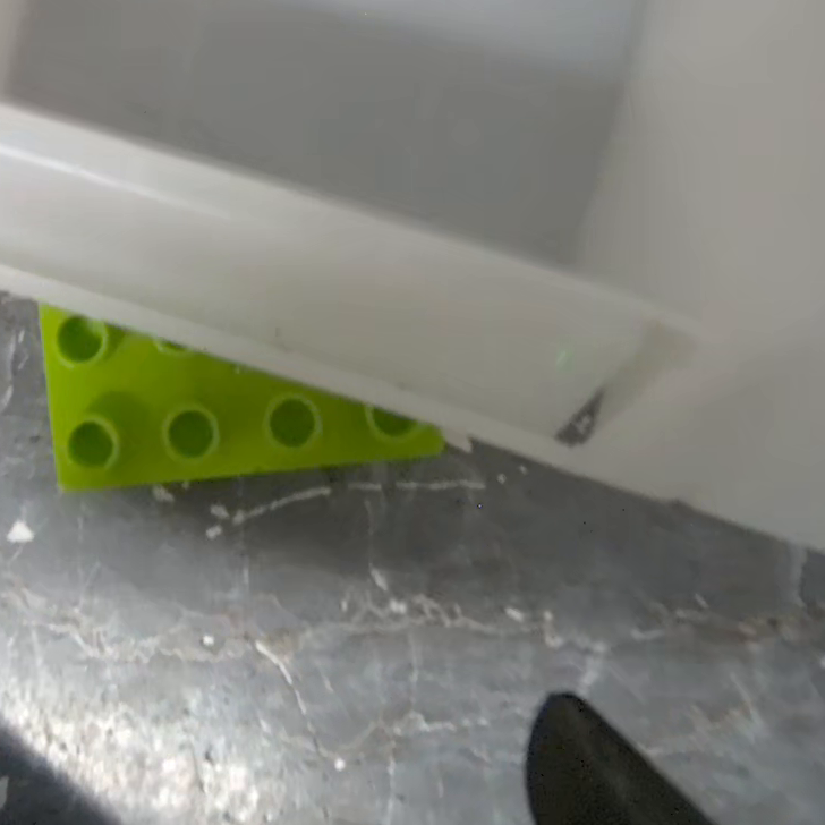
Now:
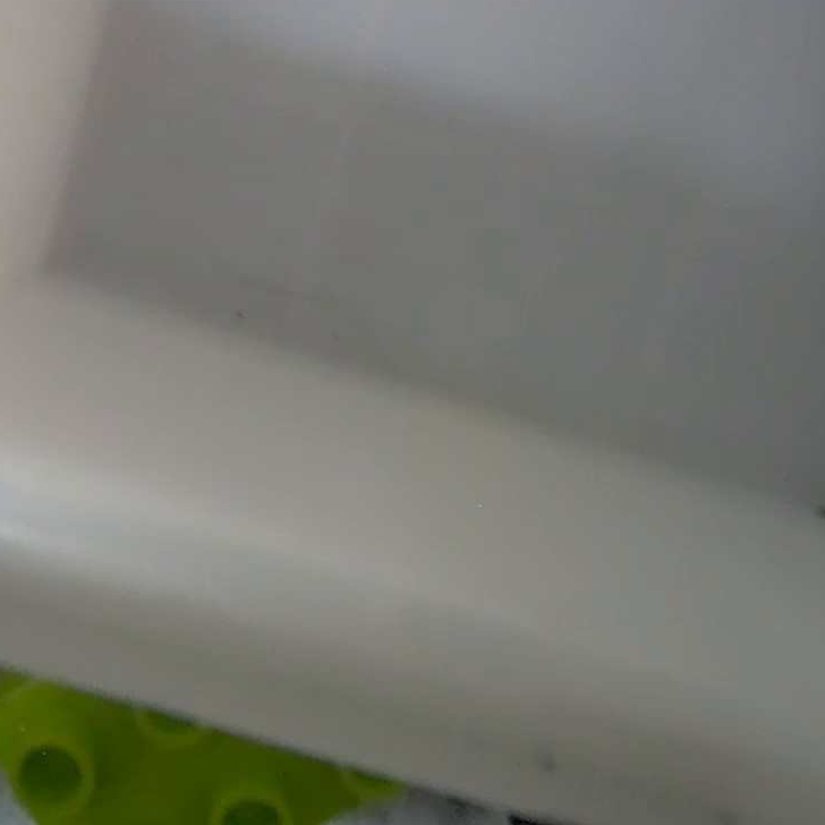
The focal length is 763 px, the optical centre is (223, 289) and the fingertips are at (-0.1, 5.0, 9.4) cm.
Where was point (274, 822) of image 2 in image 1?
[208, 435]
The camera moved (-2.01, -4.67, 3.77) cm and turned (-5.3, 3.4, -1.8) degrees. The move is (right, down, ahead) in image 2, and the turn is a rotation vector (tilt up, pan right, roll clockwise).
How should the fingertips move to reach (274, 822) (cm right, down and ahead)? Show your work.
In image 1: (208, 435)
Lens distortion: small
Without the rotation = (208, 435) rotated by (5.3, -3.4, 1.8) degrees = (160, 362)
Disparity in y = 362 - 822 = -460 px
Pixels from centre = 362 - 289 = 73 px
Depth = (focal length * move down - pixels from centre * move ahead) / disparity = (763 * (-4.67) - 73 * 3.77) / (-460) = (-3563.21 - 275.21) / (-460) = -3838.42 / (-460) = 8.3 cm
Right of the camera ~ 0.6 cm
Down from the camera ~ 5.5 cm
Offset = (right, down, depth) - fingertips = (0.6, 5.5, 8.3) - (-0.1, 5.0, 9.4) = (0.7, 0.5, -1.1) cm
Would the fingertips close on that exact spot? yes
